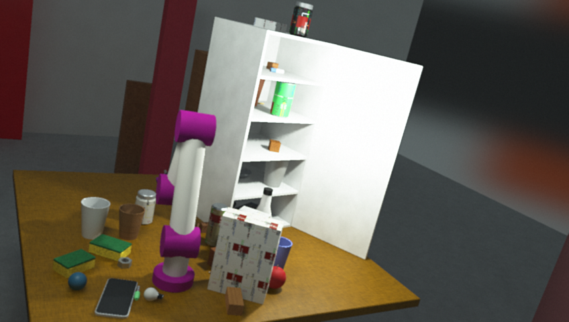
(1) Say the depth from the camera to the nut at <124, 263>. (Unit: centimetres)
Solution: Looks like 131cm.
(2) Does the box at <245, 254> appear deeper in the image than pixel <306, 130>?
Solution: No.
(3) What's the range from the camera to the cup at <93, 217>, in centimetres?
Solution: Estimated at 140cm.
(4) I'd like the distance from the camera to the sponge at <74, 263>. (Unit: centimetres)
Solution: About 123cm.
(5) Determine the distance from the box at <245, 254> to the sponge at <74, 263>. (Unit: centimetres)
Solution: My estimate is 43cm.
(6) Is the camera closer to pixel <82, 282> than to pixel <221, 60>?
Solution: Yes.
